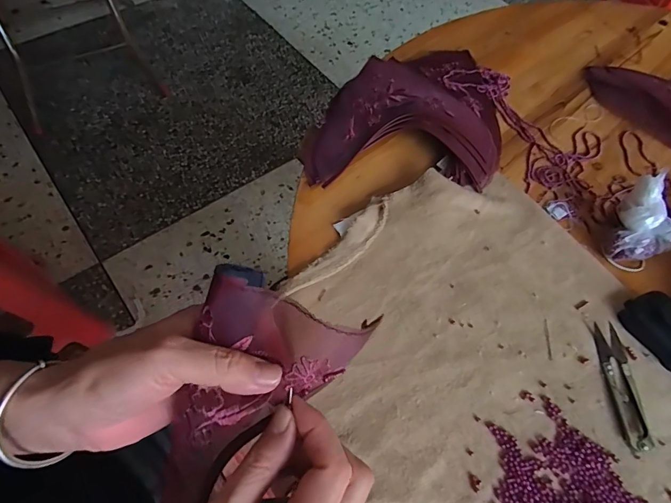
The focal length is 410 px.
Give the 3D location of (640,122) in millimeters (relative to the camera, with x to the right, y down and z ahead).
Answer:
(390, -165, 525)

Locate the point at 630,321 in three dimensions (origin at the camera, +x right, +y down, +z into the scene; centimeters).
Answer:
(26.8, 6.4, 37.4)

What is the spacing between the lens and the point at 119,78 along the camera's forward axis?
161.3cm

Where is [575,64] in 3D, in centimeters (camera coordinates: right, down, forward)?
(34.4, -26.8, 58.8)

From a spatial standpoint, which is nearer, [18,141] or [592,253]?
[592,253]

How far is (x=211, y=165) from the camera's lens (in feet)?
4.559

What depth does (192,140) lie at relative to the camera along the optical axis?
1.449 meters

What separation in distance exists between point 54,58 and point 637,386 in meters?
2.015

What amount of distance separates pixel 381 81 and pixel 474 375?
35.8cm

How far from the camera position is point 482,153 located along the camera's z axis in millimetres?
458

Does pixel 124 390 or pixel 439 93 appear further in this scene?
pixel 439 93

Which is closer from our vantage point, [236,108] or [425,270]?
[425,270]

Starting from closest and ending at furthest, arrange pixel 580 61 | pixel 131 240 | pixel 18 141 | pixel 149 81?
pixel 580 61 < pixel 131 240 < pixel 18 141 < pixel 149 81

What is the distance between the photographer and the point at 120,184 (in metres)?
1.328

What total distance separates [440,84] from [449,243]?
0.230 m

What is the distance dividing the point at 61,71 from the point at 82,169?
51.4 centimetres

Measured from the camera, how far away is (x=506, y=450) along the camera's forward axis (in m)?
0.323

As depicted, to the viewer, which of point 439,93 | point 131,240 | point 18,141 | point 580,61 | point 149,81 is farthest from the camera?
point 149,81

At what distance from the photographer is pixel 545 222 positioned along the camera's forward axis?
1.422 ft

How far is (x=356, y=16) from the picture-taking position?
1853 millimetres

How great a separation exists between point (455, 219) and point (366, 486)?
282 mm

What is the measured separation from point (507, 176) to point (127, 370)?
1.414 ft

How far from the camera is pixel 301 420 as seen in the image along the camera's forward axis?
213 mm
